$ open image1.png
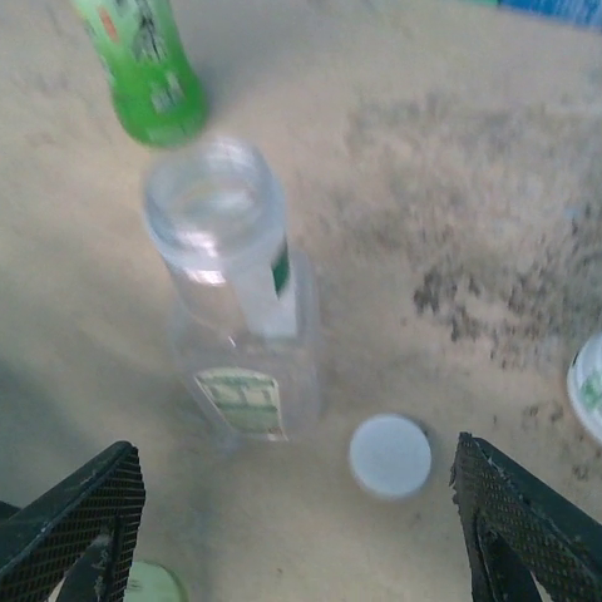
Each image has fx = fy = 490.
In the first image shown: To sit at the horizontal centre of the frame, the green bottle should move right.
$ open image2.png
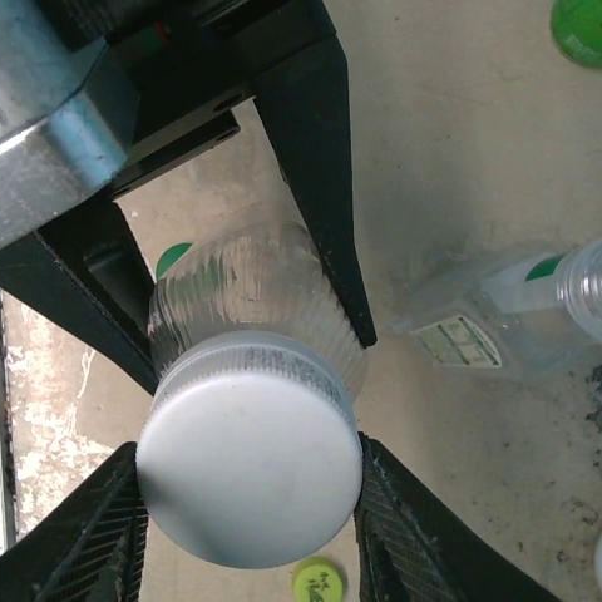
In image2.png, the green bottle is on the right.
